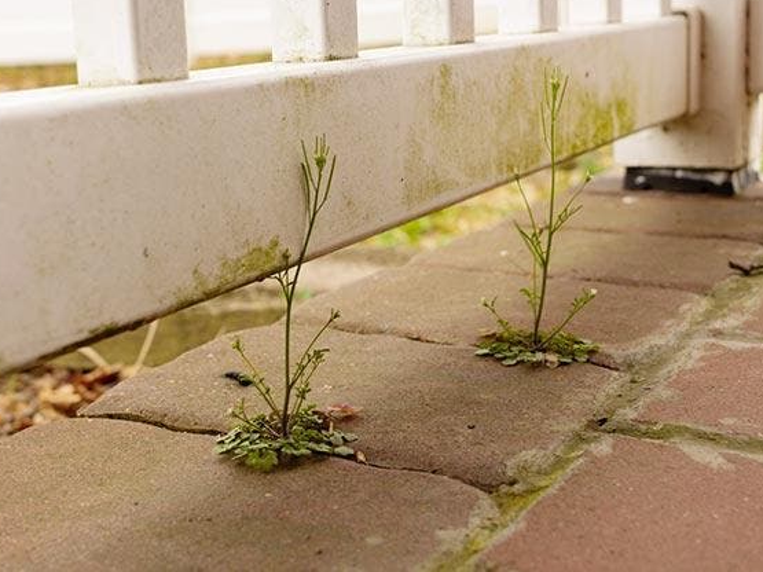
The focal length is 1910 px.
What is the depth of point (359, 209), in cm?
115.0
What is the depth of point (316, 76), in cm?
110.9
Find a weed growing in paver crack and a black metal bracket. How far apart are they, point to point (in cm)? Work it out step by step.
Weed growing in paver crack: pixel (293, 410), depth ≈ 115.4 cm
Black metal bracket: pixel (689, 180), depth ≈ 183.0 cm
Gap across the image ≈ 36.6 cm
Depth gap = 183.0 - 115.4 = 67.6 cm
Distance = √(gap across the image² + depth gap²) = √(36.6² + 67.6²) = 76.9 cm
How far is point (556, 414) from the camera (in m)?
1.15
